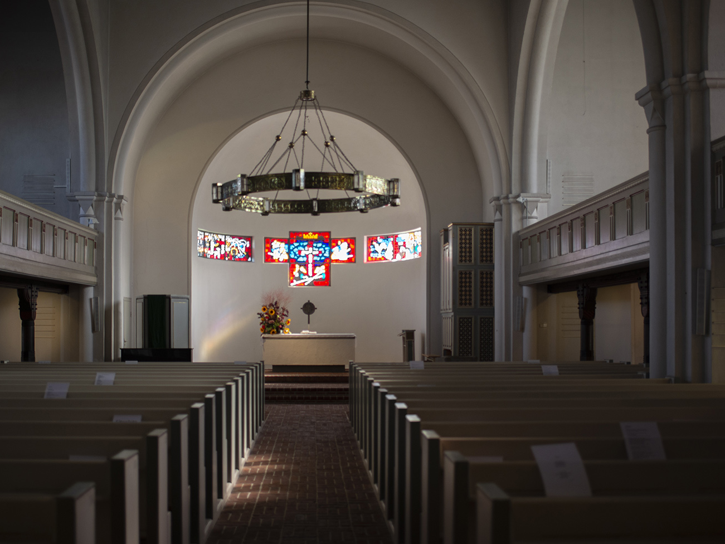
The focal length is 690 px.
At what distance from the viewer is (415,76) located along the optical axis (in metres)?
15.8

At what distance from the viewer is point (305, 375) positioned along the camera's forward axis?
1383cm

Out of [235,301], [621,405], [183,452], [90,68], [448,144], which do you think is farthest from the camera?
[235,301]

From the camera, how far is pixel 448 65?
1392cm

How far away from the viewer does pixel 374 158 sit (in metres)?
18.7

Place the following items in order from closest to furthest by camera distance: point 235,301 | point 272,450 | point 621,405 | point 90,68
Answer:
point 621,405 < point 272,450 < point 90,68 < point 235,301

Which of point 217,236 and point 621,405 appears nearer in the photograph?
point 621,405

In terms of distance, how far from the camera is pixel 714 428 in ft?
12.0

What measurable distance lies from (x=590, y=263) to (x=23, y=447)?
844 cm

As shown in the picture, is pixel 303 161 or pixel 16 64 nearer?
pixel 16 64

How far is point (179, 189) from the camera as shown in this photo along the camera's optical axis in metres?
15.5

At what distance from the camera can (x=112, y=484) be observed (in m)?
2.36

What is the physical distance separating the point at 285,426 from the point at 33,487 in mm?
6956

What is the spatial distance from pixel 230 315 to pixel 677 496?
17.0 meters

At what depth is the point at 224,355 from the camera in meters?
18.2

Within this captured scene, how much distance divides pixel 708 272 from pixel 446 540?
219 inches

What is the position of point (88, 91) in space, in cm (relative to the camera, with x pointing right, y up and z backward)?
(-519, 343, -1282)

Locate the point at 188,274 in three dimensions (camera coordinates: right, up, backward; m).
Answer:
(-3.96, -0.06, -15.50)

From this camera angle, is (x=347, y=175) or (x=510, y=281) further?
(x=510, y=281)

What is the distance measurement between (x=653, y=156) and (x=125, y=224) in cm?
1068

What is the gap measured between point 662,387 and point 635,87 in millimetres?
10682

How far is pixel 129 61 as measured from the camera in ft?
44.1

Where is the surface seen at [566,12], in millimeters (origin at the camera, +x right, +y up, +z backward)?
(4312, 5491, -14591)
